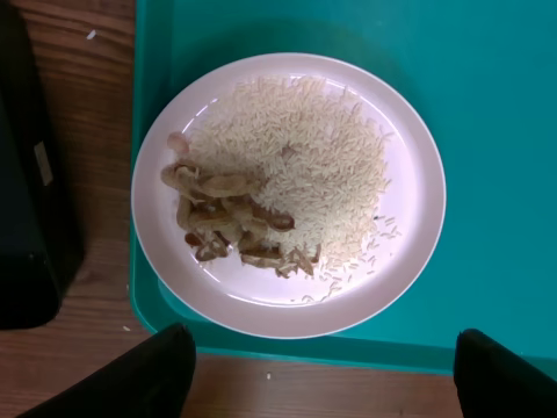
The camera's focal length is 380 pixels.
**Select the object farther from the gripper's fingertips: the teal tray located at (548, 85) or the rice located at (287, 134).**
the teal tray

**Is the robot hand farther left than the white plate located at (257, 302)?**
no

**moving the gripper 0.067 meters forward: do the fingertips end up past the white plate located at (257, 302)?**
no

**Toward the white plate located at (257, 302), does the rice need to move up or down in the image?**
down

